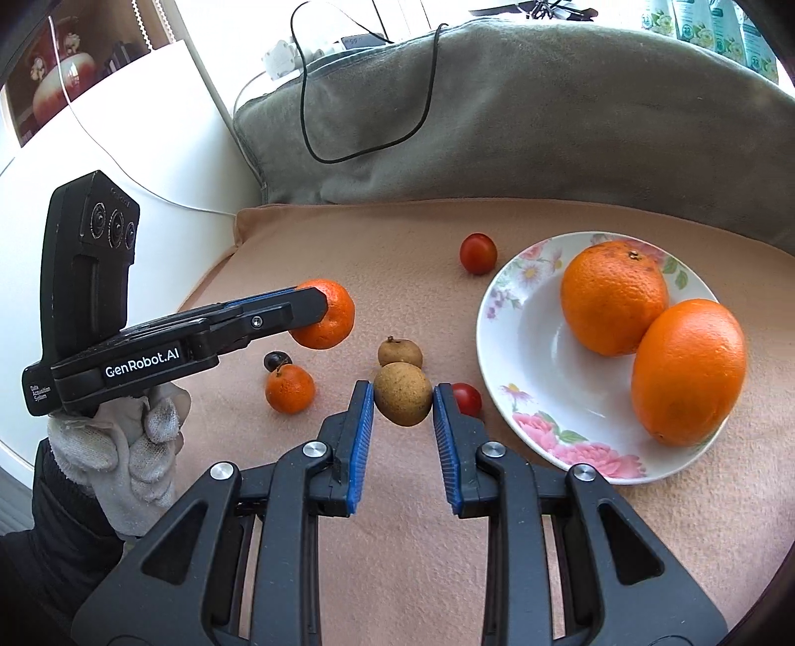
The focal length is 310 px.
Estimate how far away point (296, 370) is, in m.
0.206
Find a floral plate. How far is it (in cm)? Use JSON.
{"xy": [561, 395], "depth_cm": 15.4}
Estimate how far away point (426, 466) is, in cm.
15.7
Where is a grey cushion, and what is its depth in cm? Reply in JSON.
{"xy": [561, 111], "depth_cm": 17.8}
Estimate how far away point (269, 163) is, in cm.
39.5
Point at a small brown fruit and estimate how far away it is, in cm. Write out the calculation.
Location: (401, 386)
Endpoints: (379, 370), (426, 416)
Size in pixels = √((426 − 379)² + (416 − 370)²) = 66 px
Real size ≈ 2.6 cm
Depth = focal length × real size / size in pixels = 310 × 2.6 / 66 = 12.2 cm
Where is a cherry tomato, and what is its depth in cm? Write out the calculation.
Location: (478, 250)
Endpoints: (478, 233), (478, 275)
Size in pixels = 275 − 233 = 42 px
Real size ≈ 3.4 cm
Depth = focal length × real size / size in pixels = 310 × 3.4 / 42 = 25.1 cm
